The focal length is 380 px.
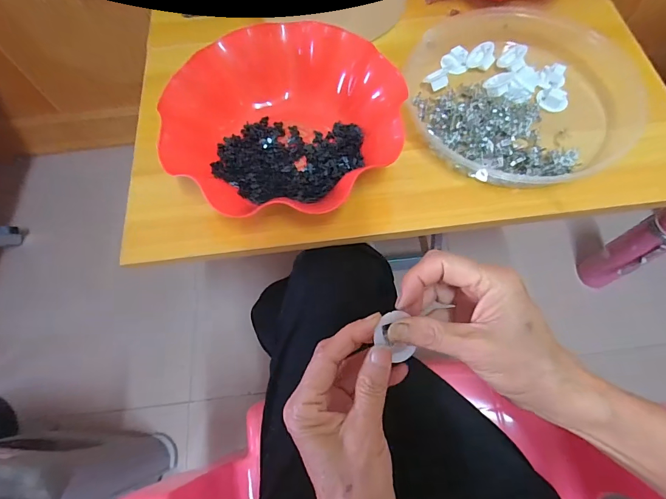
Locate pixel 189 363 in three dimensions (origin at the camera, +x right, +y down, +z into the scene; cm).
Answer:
(-30.9, 24.8, 83.1)

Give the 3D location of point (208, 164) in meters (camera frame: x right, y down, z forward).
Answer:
(-0.125, -0.085, 0.385)

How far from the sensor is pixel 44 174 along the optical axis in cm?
102.2

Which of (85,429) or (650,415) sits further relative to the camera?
(85,429)

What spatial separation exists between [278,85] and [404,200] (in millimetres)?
192

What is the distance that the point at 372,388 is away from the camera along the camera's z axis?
23.2cm

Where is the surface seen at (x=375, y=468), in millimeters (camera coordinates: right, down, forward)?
(24, 124, 218)

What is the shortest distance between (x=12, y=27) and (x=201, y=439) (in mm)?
971

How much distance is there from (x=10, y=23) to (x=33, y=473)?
896mm

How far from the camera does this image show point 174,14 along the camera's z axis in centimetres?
51.8

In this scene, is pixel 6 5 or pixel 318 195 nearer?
pixel 318 195

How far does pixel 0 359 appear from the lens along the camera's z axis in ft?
2.807

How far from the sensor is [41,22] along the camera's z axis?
35.05 inches

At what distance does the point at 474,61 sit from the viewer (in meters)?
0.447

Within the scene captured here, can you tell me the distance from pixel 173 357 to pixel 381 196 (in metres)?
0.657

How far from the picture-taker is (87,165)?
1.094 metres

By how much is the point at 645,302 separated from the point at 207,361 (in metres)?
0.975

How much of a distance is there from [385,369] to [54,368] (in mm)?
926

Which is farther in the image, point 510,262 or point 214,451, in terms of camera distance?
point 510,262

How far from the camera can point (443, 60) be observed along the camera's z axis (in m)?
0.456

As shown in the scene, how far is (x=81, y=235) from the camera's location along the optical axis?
1.074 m

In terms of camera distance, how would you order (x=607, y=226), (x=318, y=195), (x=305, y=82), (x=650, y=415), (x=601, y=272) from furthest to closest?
1. (x=607, y=226)
2. (x=601, y=272)
3. (x=305, y=82)
4. (x=318, y=195)
5. (x=650, y=415)

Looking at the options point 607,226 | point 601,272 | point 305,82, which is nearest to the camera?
point 305,82
